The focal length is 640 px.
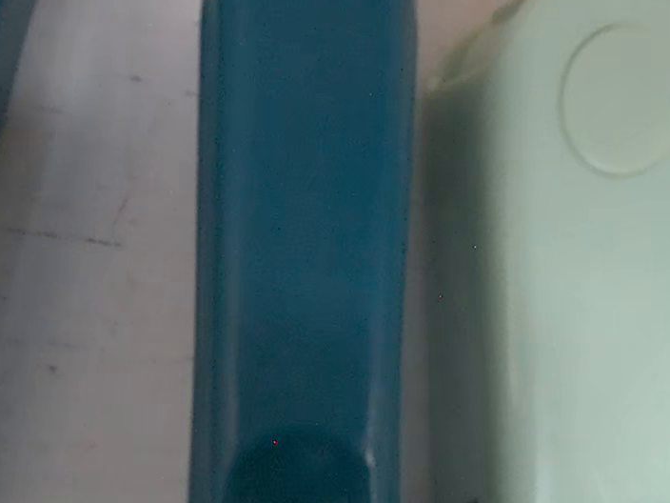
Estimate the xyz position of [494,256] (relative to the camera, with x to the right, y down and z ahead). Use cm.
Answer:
(1.9, 0.1, 7.9)

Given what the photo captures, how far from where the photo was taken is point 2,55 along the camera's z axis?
0.253 ft

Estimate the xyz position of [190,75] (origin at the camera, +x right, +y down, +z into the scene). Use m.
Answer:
(-0.022, -0.024, 0.095)

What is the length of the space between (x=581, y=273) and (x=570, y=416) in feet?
0.054

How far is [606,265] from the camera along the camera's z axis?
80mm

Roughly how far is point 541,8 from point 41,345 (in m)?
0.079

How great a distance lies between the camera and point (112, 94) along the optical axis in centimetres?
9.3

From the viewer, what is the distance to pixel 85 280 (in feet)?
0.306

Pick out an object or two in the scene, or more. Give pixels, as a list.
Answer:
- teal pruning plier [302, 288]

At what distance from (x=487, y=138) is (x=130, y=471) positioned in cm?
6.9

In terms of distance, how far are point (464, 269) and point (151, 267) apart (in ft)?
0.150

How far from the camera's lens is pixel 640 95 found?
0.079m

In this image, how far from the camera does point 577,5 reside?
0.077m

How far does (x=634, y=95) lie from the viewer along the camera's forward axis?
7.9cm

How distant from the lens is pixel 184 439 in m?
0.098
